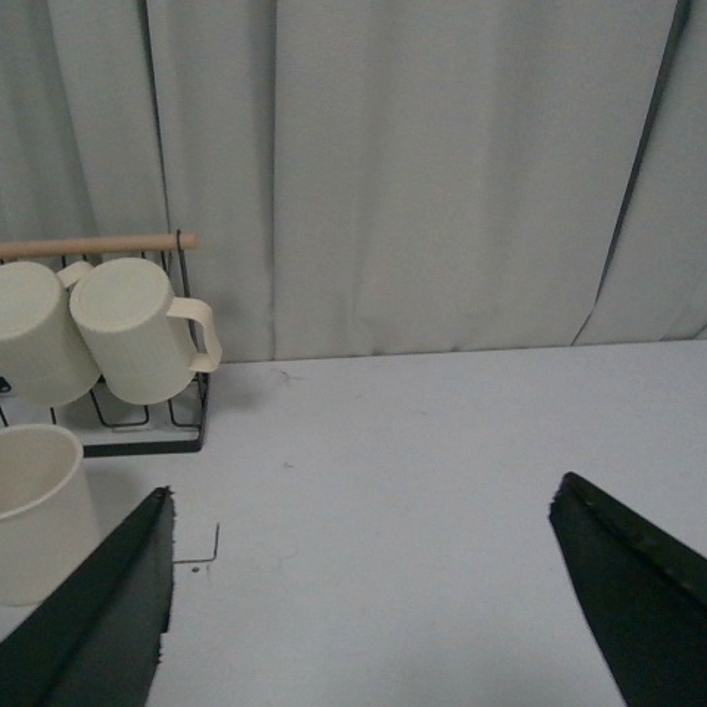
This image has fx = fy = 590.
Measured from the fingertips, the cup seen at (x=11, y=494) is 16 in away.
